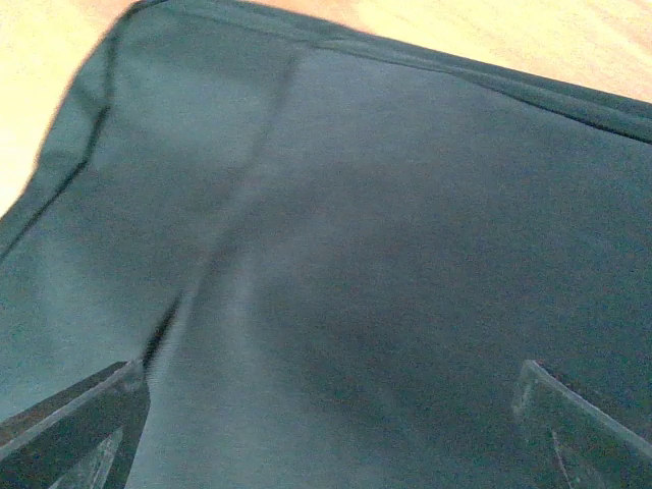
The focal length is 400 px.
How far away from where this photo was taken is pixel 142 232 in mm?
200

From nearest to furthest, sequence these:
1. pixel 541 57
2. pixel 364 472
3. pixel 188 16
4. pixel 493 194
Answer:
1. pixel 364 472
2. pixel 493 194
3. pixel 188 16
4. pixel 541 57

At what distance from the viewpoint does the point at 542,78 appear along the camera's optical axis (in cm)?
20.3

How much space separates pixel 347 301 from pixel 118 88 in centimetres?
17.5

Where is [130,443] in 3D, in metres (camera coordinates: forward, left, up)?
(0.088, 0.044, -0.044)

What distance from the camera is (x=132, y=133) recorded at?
21.7 centimetres

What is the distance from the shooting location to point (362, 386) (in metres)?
0.150

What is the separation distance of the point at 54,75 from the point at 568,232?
39.8cm

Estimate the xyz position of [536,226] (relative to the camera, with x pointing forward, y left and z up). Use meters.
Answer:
(0.168, -0.089, 0.007)

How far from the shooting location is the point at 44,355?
17.6 cm

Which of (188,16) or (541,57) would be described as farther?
(541,57)

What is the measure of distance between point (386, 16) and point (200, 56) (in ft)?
0.671

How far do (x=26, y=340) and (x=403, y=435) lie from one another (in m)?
0.171

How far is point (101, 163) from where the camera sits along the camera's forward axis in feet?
0.716

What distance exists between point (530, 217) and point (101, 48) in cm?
24.7

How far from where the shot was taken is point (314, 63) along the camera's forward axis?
8.11 inches

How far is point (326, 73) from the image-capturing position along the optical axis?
0.201 meters

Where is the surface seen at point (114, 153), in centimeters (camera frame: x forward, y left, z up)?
(21.8, 11.7, 5.0)

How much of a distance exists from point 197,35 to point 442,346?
0.674ft

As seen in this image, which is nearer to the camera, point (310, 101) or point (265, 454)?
point (265, 454)

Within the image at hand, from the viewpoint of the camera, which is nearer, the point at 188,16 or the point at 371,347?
the point at 371,347

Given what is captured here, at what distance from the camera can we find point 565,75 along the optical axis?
12.75 inches

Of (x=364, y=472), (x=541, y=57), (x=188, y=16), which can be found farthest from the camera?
(x=541, y=57)
